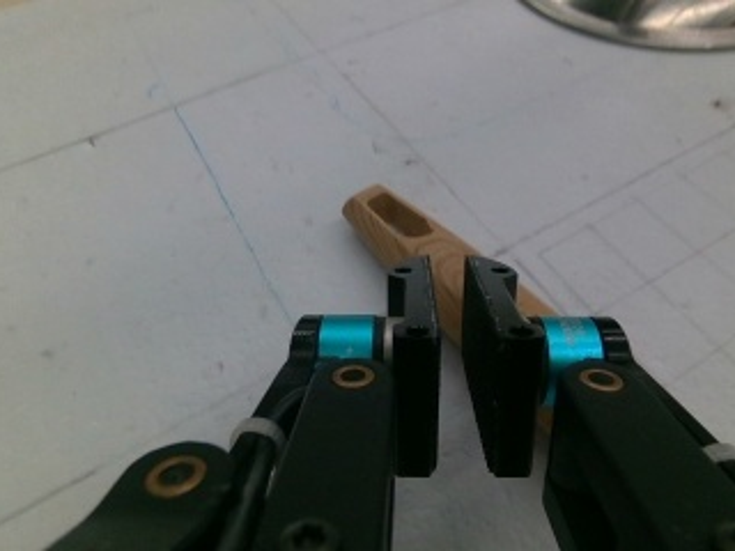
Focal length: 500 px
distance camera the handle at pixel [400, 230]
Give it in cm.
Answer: 13.3 cm
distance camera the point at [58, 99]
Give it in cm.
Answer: 20.6 cm
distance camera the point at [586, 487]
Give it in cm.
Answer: 6.3 cm
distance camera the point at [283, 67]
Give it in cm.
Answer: 20.7 cm
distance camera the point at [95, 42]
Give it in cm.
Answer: 23.0 cm
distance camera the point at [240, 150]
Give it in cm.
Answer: 17.8 cm
